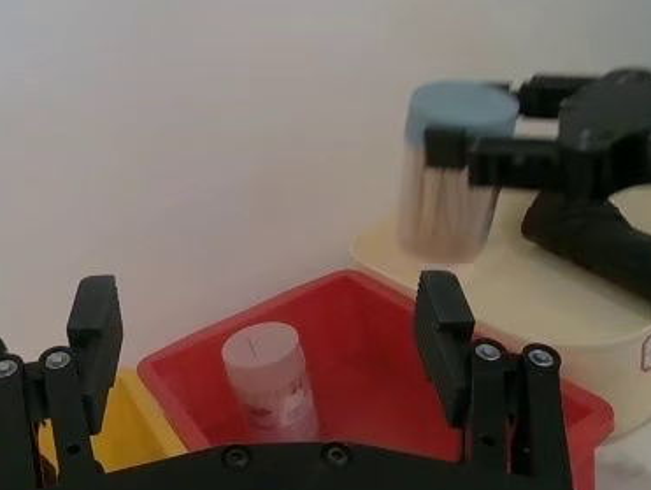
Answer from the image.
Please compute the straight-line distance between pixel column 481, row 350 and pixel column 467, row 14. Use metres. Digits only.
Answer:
0.560
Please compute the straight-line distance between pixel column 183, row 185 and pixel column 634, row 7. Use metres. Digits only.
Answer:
0.542
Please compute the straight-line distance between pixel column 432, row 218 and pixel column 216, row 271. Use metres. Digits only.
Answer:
0.302
